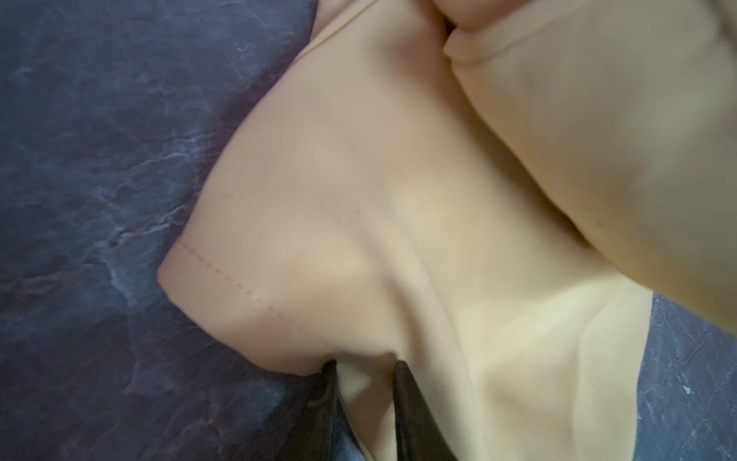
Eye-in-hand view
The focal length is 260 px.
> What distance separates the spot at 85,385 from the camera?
~0.076m.
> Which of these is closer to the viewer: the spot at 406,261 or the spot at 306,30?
The spot at 406,261.
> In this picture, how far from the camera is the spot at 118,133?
~0.091m.
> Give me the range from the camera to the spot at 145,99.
~0.096m.
